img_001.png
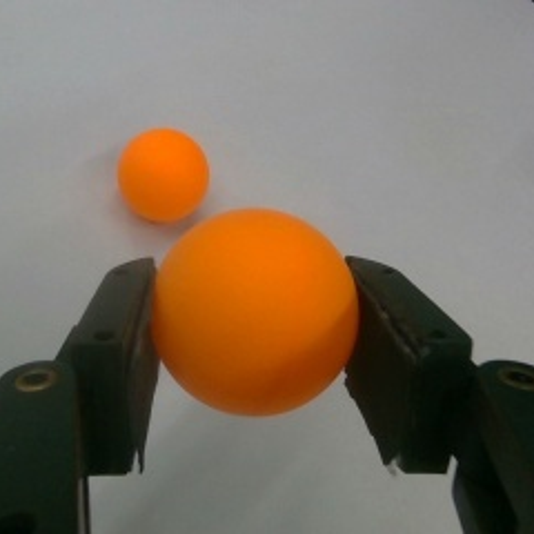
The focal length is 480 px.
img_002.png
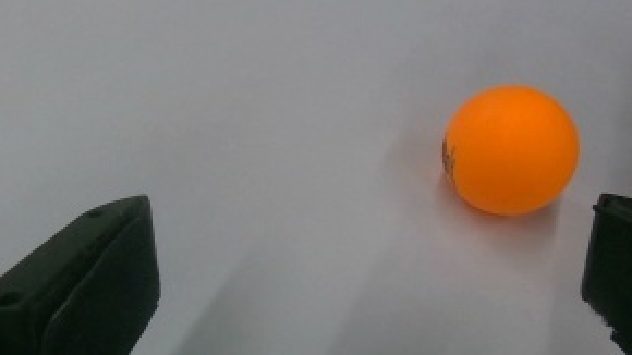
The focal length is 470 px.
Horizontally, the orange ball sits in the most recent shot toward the right.
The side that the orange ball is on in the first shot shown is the left.
